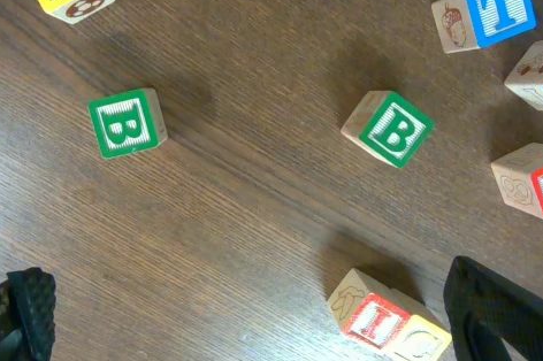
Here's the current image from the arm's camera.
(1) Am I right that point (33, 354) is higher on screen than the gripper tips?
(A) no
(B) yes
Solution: A
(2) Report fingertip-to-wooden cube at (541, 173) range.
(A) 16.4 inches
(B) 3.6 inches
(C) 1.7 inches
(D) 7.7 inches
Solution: D
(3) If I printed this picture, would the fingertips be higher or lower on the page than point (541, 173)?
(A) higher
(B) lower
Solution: B
